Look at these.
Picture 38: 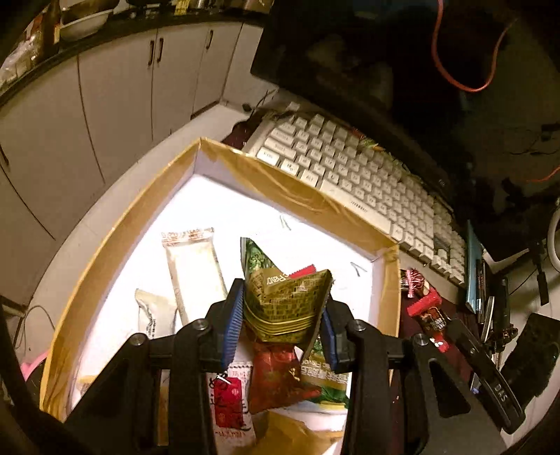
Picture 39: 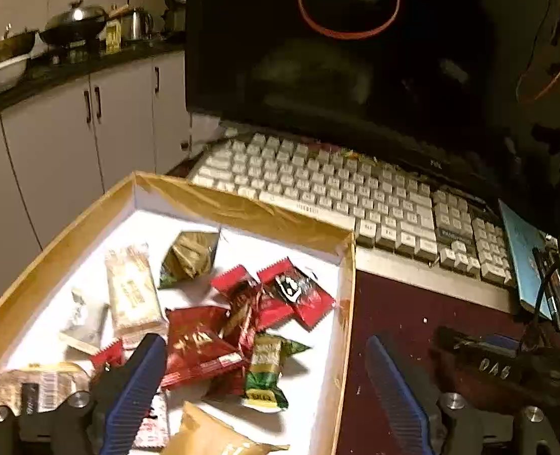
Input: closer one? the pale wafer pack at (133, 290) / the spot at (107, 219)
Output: the pale wafer pack at (133, 290)
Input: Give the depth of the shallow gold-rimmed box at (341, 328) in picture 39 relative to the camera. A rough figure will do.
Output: 0.20 metres
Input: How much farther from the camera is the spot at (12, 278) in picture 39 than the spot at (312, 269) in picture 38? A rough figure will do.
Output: 0.54 metres
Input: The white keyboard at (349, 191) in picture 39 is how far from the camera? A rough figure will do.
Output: 0.35 metres
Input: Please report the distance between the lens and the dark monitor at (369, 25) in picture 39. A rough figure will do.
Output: 0.29 metres
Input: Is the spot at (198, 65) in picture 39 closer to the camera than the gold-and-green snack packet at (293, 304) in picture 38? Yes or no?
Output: no
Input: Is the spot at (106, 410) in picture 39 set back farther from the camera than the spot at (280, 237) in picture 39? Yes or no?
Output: no
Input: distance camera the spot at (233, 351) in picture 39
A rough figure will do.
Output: 0.17 metres
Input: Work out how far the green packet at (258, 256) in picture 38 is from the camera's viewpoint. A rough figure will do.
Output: 0.13 metres
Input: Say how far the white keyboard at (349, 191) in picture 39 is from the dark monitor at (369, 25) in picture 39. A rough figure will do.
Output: 0.20 metres
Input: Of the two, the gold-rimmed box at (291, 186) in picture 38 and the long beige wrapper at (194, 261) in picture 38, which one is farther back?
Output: the gold-rimmed box
